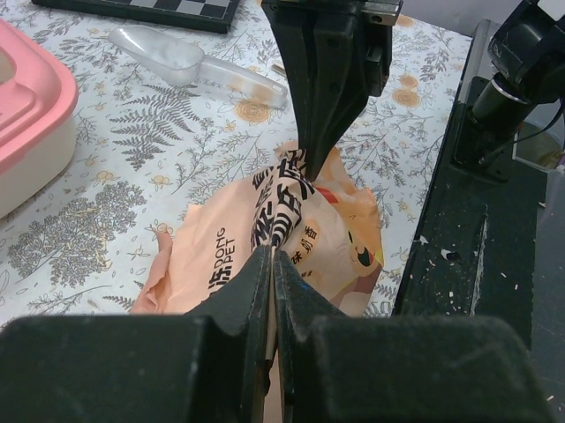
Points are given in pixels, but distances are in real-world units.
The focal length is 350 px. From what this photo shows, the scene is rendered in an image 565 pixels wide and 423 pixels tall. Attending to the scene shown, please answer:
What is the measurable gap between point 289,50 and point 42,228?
11.12 inches

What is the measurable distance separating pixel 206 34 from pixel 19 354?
22.81 inches

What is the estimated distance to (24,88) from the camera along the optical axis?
0.29 m

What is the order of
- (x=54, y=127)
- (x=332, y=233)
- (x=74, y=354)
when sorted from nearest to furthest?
(x=74, y=354) < (x=332, y=233) < (x=54, y=127)

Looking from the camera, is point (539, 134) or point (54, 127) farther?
point (539, 134)

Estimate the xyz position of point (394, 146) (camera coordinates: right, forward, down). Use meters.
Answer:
(0.148, 0.432, -0.085)

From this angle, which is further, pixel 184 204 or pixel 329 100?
pixel 184 204

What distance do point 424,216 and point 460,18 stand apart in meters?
0.47

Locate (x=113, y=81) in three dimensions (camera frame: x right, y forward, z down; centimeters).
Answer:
(-21.2, 45.0, -17.5)

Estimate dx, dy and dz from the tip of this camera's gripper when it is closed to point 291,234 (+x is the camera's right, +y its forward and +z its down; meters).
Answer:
(0.010, 0.026, -0.008)

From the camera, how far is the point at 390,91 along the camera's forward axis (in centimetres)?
49.2

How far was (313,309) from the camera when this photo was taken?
0.273 feet

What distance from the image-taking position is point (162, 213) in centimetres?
34.9

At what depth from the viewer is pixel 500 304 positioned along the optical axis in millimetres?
329

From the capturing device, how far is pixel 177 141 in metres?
0.40

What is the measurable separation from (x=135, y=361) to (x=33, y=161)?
349 mm

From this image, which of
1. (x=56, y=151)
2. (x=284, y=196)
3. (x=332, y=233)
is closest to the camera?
(x=284, y=196)

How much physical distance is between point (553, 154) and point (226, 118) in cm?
43.0

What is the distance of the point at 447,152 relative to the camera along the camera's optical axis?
43.5 centimetres

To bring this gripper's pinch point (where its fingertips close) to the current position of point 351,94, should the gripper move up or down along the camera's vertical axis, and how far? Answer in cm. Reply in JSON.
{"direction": "up", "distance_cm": 10.7}

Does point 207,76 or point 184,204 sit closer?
point 184,204

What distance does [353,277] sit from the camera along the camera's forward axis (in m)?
0.23

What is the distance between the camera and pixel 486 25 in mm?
613

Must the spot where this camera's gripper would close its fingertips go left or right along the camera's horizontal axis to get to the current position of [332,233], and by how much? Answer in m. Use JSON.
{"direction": "right", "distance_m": 0.035}

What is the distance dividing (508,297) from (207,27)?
52.8 centimetres

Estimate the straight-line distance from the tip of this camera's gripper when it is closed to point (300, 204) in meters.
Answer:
0.05

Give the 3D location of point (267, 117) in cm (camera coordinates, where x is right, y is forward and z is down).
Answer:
(-1.0, 43.9, -12.3)
